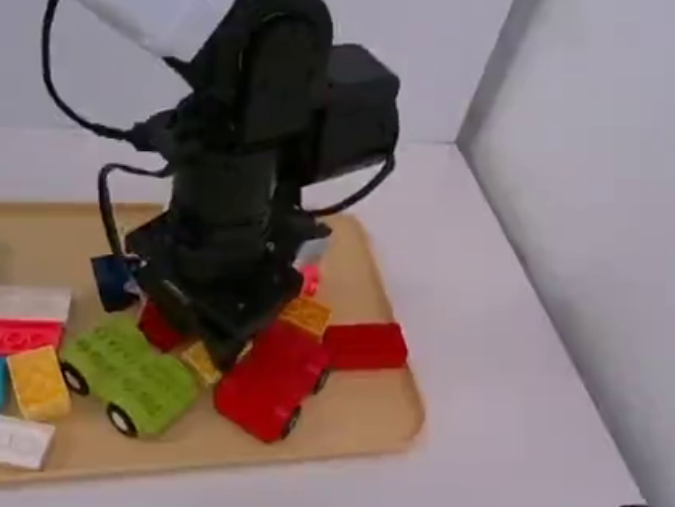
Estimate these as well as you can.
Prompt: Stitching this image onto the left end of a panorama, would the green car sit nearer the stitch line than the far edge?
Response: no

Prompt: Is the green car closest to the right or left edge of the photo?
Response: left

